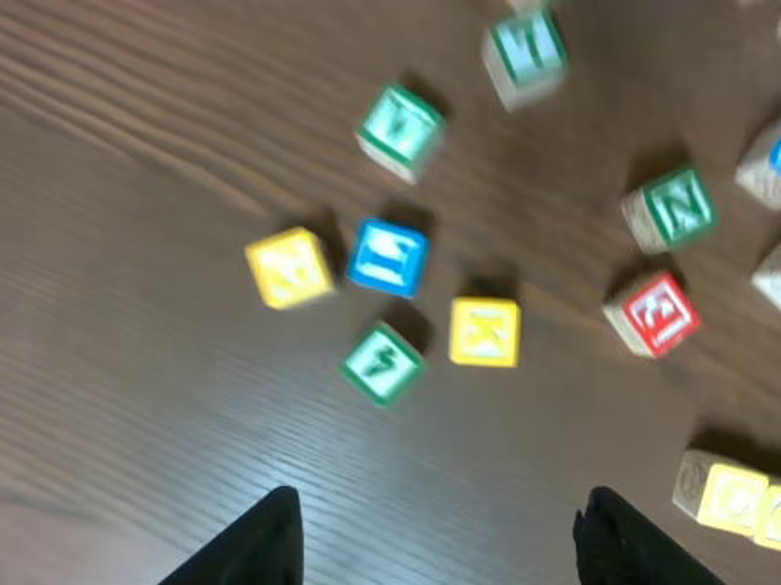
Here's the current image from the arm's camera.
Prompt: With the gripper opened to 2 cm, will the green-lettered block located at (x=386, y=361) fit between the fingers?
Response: nope

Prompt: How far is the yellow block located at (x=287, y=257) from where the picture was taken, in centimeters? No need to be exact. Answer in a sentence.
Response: The depth of the yellow block located at (x=287, y=257) is 27 cm.

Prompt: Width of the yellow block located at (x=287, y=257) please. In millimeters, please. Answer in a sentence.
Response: The breadth of the yellow block located at (x=287, y=257) is about 32 mm.

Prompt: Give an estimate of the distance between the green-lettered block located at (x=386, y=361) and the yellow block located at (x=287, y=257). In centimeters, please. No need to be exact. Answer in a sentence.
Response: Measured in 3D, the distance from the green-lettered block located at (x=386, y=361) to the yellow block located at (x=287, y=257) is 7 cm.

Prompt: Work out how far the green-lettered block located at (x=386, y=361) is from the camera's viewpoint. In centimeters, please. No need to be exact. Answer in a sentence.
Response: The camera sees the green-lettered block located at (x=386, y=361) at a depth of 27 cm.

